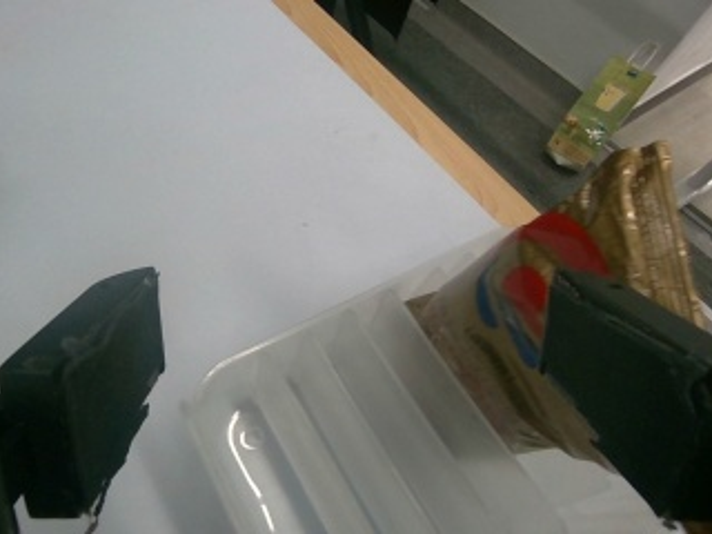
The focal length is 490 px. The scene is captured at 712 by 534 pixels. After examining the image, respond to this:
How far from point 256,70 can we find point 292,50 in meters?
0.046

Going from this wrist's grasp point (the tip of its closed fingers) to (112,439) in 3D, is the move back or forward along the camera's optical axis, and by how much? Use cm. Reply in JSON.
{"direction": "back", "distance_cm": 4.2}

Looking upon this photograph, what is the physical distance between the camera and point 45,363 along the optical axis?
0.195 feet

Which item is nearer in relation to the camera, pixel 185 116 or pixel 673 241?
pixel 673 241

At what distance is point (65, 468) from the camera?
0.062m

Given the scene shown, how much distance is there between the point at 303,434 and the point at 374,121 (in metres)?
0.264

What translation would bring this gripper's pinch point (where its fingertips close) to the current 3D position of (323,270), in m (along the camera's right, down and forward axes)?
(-0.020, -0.004, 0.208)

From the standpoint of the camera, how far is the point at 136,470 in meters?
0.233

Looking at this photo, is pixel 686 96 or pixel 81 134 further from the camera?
pixel 686 96

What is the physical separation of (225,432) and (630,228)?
0.211m

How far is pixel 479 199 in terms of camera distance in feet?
1.363

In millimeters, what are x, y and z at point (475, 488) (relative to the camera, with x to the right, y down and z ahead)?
(52, 99, 221)

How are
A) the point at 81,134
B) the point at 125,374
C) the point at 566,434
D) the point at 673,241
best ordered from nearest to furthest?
the point at 125,374
the point at 673,241
the point at 566,434
the point at 81,134

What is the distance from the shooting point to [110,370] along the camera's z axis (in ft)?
0.230

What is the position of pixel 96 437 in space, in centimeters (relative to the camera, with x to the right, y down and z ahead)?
(-3.8, 2.5, 6.7)

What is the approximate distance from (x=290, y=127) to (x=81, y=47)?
0.619 ft

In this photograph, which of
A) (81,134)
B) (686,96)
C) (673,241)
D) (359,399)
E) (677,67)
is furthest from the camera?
(686,96)

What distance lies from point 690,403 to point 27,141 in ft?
1.277

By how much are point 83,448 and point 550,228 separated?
125 mm

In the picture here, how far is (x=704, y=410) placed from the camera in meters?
0.066

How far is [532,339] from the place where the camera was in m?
0.157

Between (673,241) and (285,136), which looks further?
(285,136)

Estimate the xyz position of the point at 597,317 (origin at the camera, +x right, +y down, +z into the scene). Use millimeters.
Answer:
(39, 8, 82)

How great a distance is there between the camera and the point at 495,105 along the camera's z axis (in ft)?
5.052

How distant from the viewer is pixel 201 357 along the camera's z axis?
271 mm

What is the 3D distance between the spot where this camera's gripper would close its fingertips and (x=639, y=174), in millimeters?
77

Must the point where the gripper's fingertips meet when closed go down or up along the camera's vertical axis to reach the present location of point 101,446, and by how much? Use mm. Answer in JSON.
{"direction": "down", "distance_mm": 20}
